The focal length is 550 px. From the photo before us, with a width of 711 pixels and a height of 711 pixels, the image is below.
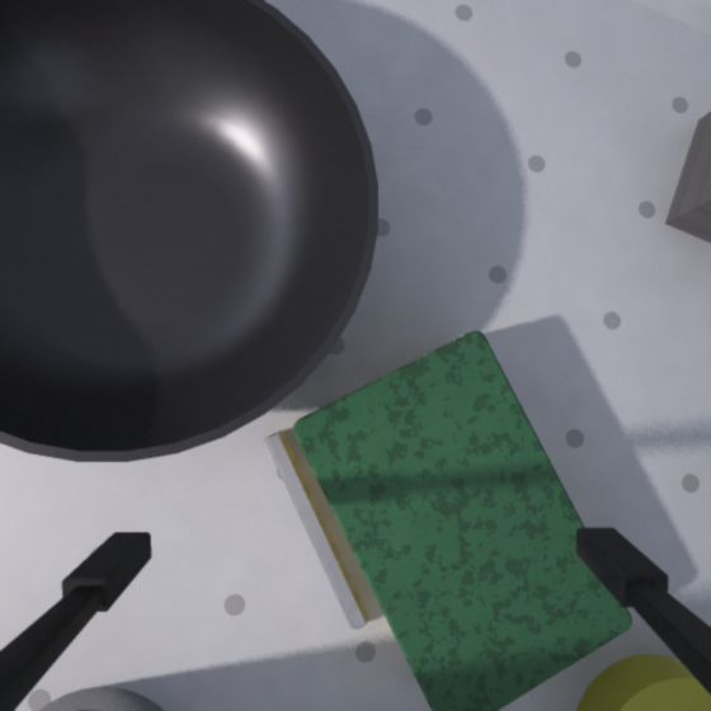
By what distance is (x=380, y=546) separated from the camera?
0.568 feet

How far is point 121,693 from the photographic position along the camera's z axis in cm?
18.6

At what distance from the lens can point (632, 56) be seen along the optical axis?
0.235 meters

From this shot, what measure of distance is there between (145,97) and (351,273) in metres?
0.106

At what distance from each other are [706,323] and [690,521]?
8.0cm

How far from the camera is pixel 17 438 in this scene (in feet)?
0.494

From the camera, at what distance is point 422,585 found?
0.173m

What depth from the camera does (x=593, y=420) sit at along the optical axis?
216 mm

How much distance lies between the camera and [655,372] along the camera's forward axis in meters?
0.220

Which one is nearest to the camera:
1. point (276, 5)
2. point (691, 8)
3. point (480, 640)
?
point (480, 640)

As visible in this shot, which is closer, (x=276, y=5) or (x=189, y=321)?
(x=189, y=321)

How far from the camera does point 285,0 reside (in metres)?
0.222

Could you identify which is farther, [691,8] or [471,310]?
[691,8]

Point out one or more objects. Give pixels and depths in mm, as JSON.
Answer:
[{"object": "sponge", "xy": [460, 527], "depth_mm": 176}, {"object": "bowl", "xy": [169, 221], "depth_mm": 204}]

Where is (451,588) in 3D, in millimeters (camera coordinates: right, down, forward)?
(30, 74, 174)

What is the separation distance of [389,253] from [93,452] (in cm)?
12.6

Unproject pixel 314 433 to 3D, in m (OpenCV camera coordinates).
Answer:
(-0.013, 0.025, 0.175)

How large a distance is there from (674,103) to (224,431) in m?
0.231
